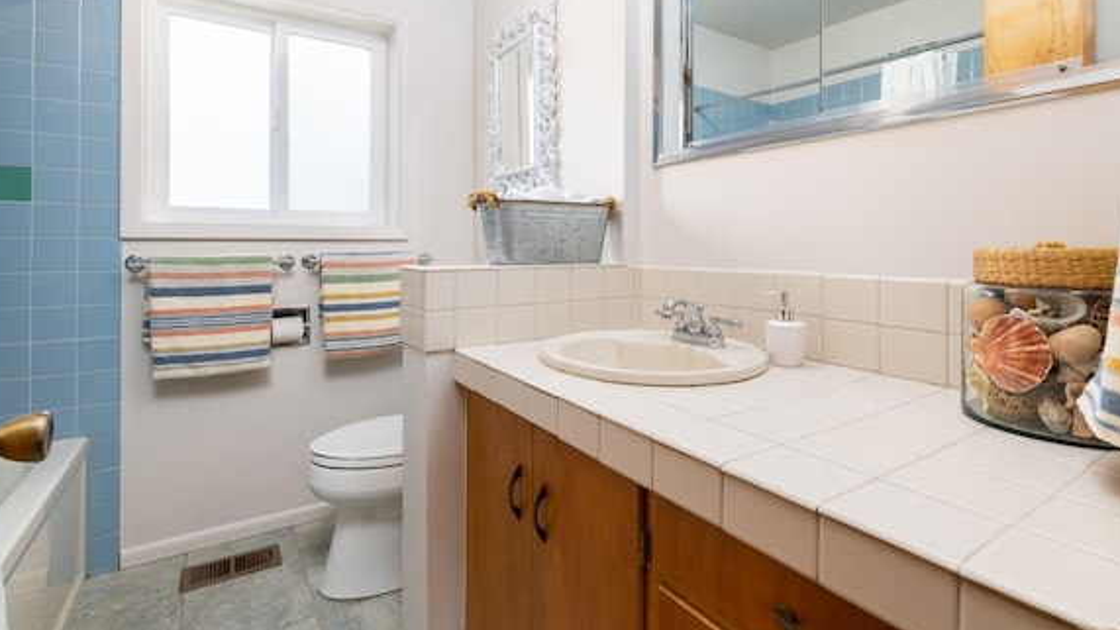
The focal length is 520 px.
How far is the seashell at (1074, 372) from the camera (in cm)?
63.7
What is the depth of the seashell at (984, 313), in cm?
72.5
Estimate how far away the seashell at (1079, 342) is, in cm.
63.3
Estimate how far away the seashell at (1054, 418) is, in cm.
63.9
